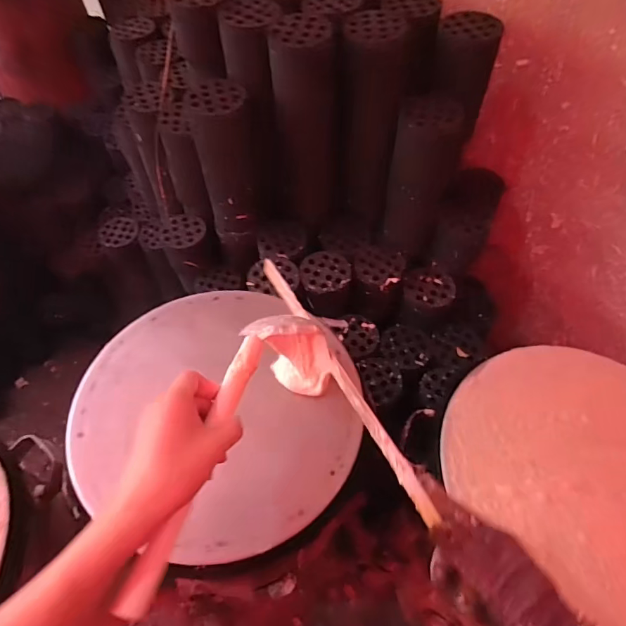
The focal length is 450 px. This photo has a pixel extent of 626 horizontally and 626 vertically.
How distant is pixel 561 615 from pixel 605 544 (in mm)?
222

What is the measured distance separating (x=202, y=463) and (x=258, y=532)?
0.689 ft

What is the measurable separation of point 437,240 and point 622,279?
0.44 m

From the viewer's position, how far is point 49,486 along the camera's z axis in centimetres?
63.3

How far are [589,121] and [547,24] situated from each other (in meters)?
0.19

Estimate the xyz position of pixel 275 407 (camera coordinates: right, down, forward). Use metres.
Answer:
(-0.050, 0.126, 0.597)

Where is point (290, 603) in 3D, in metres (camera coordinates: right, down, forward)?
(-0.058, 0.755, 1.166)

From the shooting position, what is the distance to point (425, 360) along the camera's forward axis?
2.841 ft

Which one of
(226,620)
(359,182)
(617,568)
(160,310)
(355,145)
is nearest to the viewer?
(617,568)

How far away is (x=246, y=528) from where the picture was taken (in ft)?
1.67

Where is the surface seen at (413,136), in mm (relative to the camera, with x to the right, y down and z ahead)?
(156, -275, 698)

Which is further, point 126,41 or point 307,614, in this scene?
point 307,614

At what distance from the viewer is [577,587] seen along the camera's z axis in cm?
48.9

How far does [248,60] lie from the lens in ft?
2.39

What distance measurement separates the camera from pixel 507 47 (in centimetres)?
85.5

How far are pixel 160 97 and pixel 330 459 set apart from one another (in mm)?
729

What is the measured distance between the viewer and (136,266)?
114.9 centimetres

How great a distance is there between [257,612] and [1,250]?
1207mm

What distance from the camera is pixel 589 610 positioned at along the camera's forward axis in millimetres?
476

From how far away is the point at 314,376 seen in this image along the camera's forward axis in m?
0.57

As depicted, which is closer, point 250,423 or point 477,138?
point 250,423

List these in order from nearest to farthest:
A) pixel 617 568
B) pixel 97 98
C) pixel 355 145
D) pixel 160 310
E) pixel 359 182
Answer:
pixel 617 568 < pixel 160 310 < pixel 355 145 < pixel 359 182 < pixel 97 98
